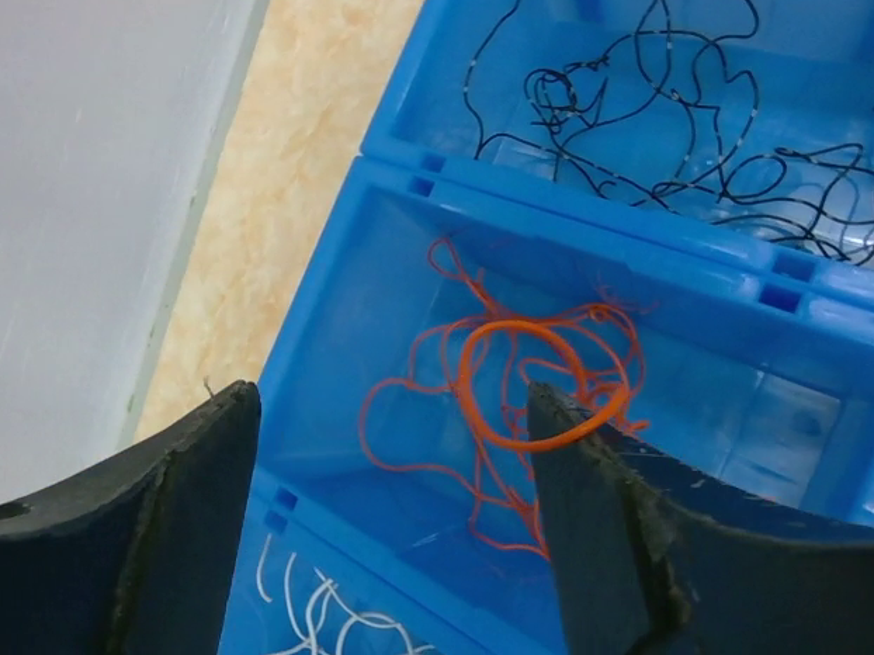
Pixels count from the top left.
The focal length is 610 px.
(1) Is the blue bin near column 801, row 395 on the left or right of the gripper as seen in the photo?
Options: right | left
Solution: right
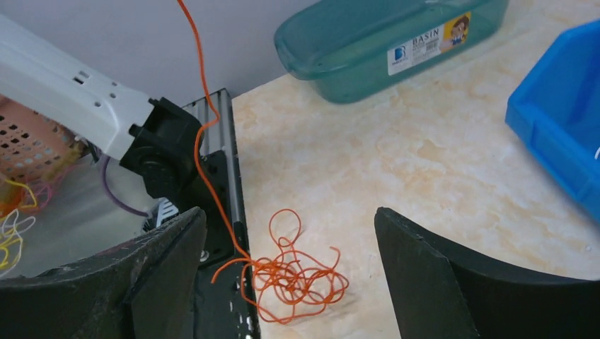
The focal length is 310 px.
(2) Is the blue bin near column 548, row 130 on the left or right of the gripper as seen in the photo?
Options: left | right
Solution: right
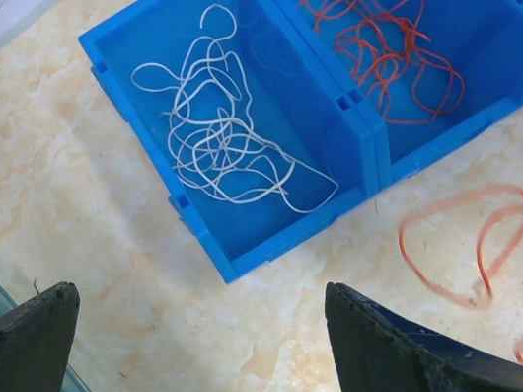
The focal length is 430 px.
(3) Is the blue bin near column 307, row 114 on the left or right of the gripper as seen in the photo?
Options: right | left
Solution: right
